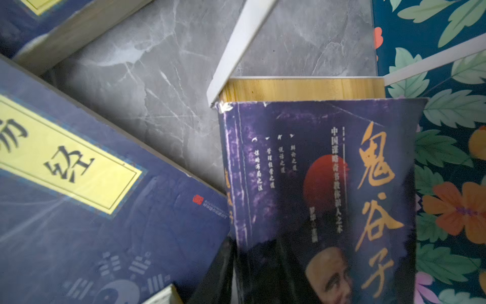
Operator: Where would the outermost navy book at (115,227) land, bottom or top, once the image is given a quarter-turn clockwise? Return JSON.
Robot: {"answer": "top"}
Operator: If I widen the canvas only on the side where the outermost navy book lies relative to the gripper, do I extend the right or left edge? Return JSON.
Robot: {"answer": "left"}
